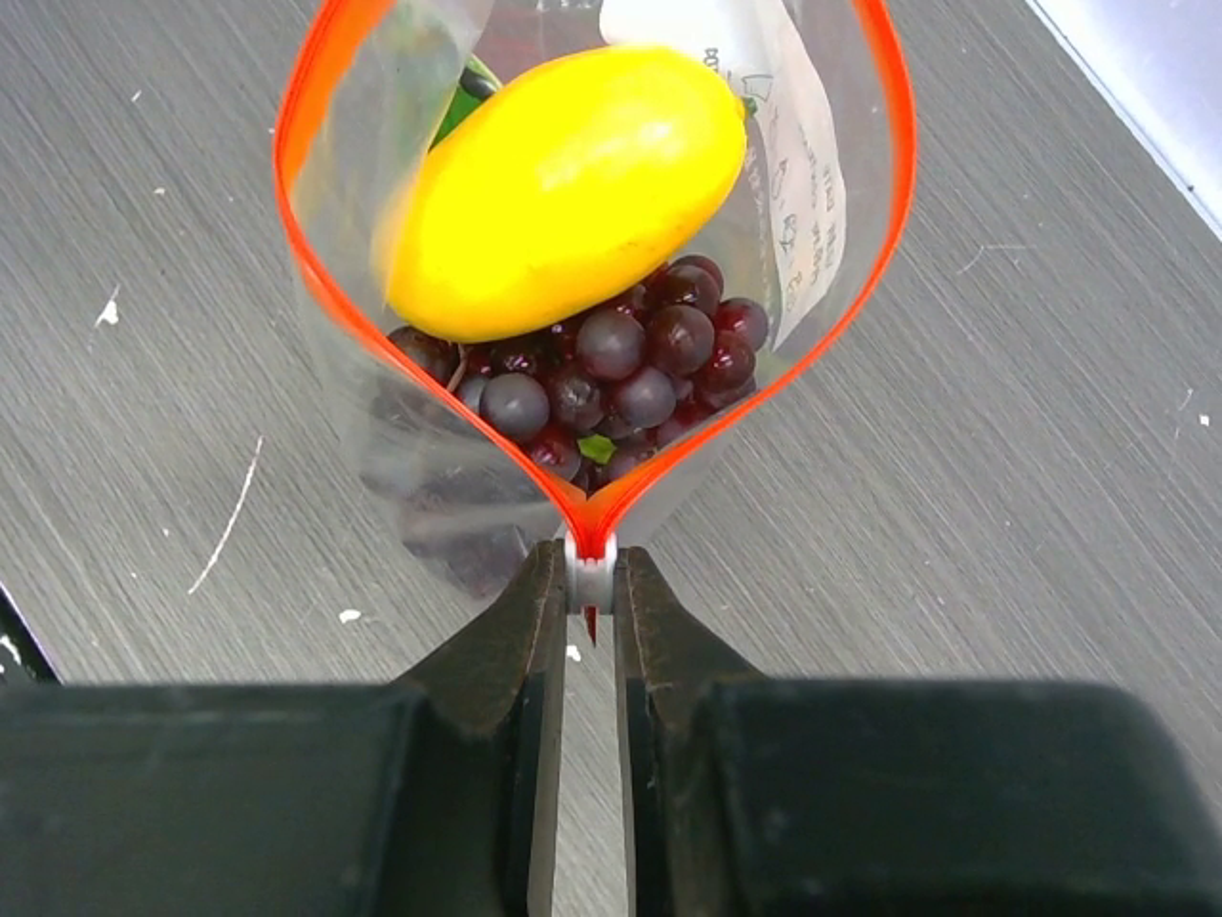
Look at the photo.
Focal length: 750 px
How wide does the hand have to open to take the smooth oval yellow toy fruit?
5.8 centimeters

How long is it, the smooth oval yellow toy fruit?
9.9 centimeters

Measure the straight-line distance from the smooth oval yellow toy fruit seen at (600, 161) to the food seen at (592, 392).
6.8 centimeters

